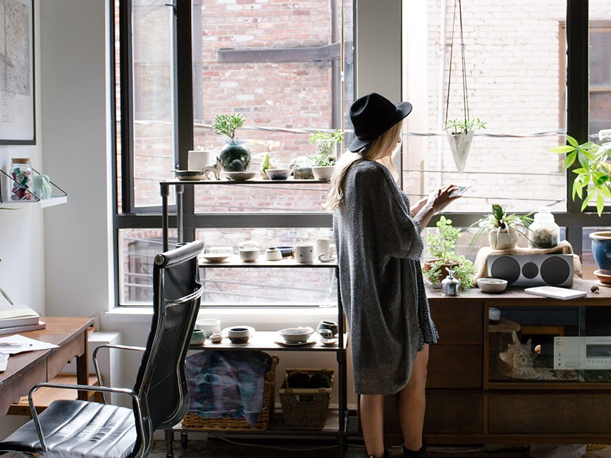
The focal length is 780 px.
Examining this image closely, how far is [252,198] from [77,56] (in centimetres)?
110

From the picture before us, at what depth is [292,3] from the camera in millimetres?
3874

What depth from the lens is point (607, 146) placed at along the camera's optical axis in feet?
11.7

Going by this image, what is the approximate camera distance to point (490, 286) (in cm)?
342

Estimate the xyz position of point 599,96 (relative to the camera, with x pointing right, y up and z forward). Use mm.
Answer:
(1416, 643, 3911)

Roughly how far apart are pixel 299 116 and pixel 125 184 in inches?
37.2

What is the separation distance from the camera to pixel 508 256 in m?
3.51

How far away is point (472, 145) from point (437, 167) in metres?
0.20

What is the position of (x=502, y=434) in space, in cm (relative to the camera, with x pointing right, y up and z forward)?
(84, -88, 343)

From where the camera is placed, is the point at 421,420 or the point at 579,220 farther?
the point at 579,220

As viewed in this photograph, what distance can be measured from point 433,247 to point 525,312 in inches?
18.8

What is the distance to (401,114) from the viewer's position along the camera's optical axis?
3061 millimetres

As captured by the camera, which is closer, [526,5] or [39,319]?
[39,319]

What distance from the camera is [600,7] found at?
12.8 feet

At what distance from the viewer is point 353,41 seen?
3.86 metres

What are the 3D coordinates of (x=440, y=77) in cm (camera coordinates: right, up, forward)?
(66, 74, 388)

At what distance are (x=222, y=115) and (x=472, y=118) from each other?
4.00ft

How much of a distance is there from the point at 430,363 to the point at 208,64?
180 cm

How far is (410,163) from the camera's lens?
153 inches

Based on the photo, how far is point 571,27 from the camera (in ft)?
12.7

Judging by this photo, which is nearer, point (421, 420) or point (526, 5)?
point (421, 420)
